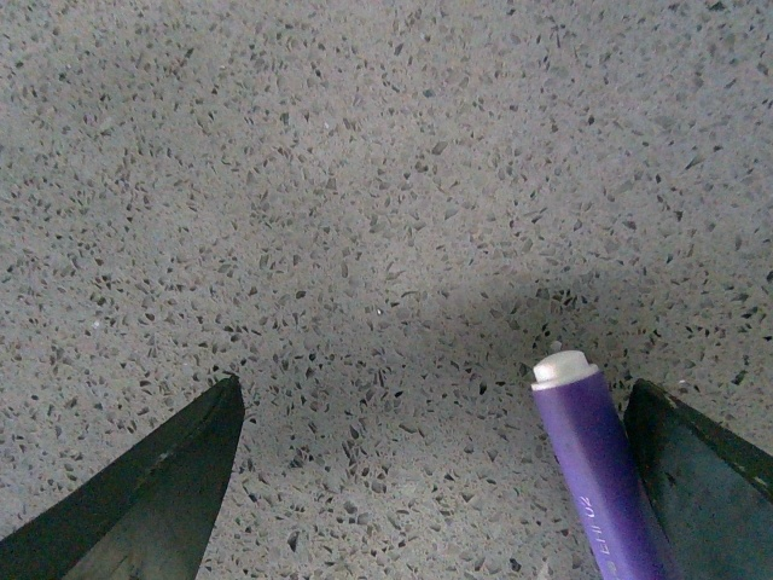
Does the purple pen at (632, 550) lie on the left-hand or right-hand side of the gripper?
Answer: right
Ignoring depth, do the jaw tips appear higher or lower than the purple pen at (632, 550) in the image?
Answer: higher
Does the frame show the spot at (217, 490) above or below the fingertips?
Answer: below
